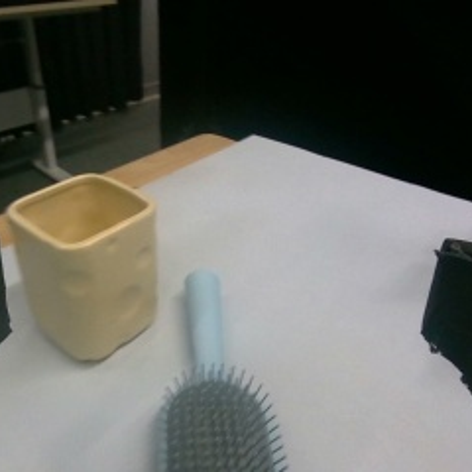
closer: the cup or the pale blue handle:
The cup.
the pale blue handle real width:
2.5 centimeters.
